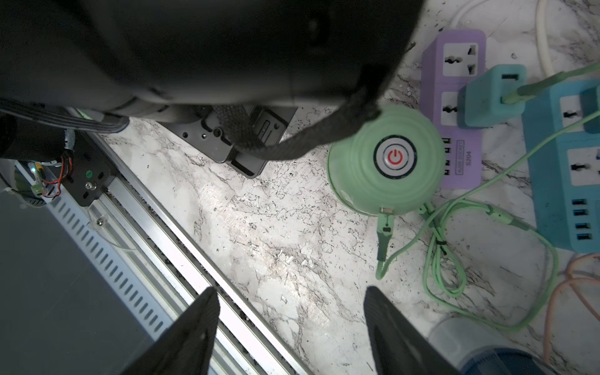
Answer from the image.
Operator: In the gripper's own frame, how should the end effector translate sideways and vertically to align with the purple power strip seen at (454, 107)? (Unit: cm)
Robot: right by 17.2, up by 5.4
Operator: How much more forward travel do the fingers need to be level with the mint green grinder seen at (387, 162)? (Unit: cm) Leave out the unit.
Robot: 7.8
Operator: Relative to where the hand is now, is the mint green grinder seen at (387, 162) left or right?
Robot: right
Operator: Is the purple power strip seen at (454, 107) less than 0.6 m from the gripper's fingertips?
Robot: Yes.
